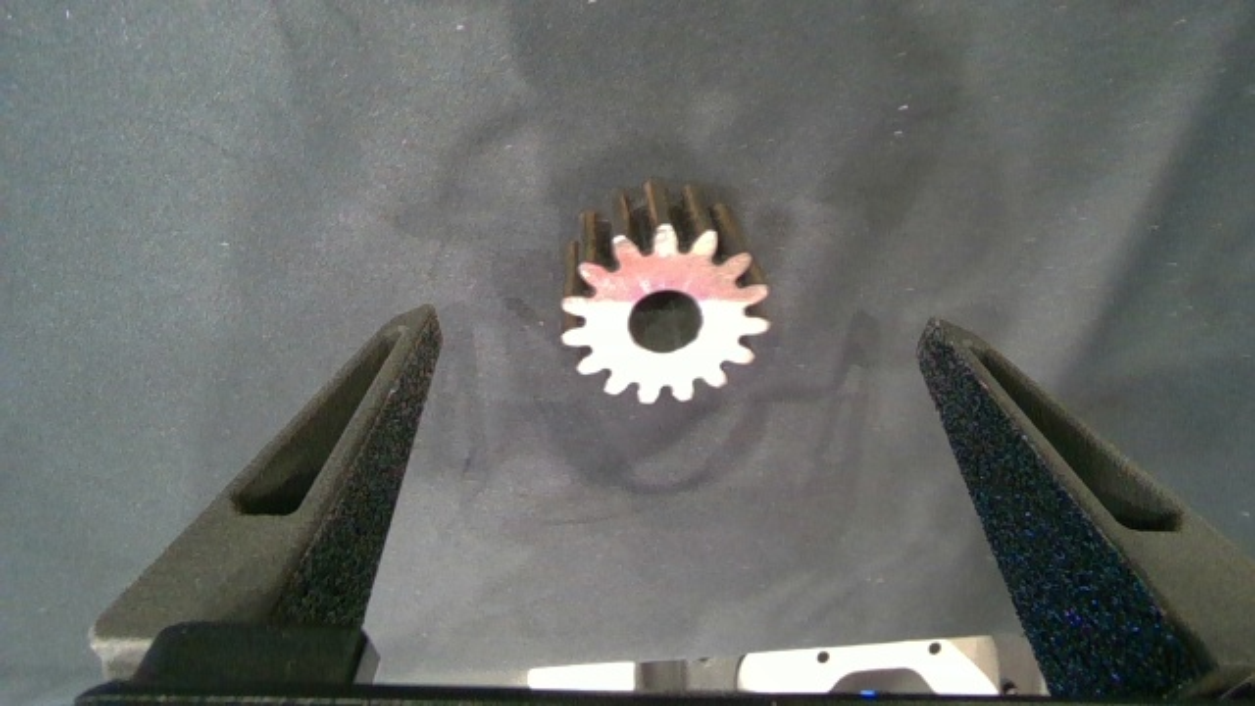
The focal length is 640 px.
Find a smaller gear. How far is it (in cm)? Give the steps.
Location: (663, 275)
Endpoints: (566, 342), (745, 253)
Span in the image = sqrt((745 - 566)^2 + (342 - 253)^2) = 200 px
Physical span: about 3.9 cm
Distance = focal length * physical span / span in the image = 640 * 3.9 / 200 = 12.5 cm
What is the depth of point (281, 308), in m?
0.147
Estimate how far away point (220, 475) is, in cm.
17.6
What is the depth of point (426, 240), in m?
0.139
